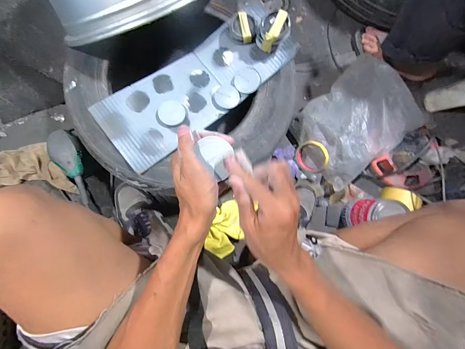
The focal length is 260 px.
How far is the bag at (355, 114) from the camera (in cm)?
70.7
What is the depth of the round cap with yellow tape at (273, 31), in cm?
56.1
